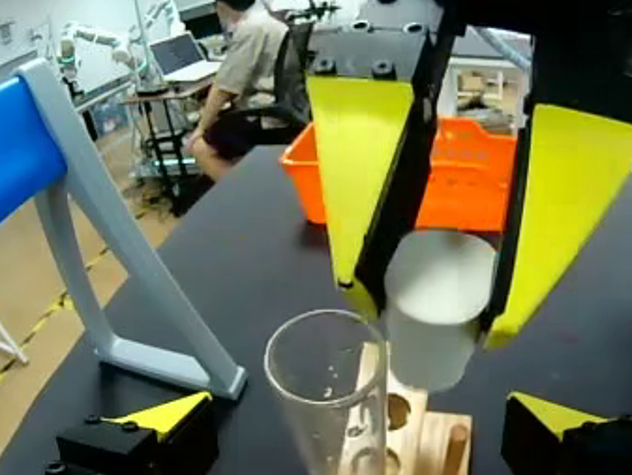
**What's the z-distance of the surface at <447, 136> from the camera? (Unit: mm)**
502 millimetres.

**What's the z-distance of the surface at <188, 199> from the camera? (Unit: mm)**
2309 millimetres.

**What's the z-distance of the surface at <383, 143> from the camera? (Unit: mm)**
106 millimetres.

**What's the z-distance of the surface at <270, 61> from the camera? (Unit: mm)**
1544 millimetres.

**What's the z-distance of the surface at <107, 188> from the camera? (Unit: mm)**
216 millimetres.

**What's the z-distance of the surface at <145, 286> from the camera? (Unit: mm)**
242 millimetres.

